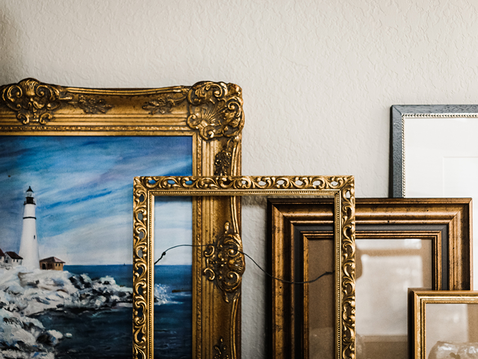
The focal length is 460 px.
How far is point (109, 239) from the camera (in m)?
0.827
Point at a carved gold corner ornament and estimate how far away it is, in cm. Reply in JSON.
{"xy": [225, 262], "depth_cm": 81.1}
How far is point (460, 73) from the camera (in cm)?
86.2
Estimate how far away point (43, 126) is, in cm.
82.5
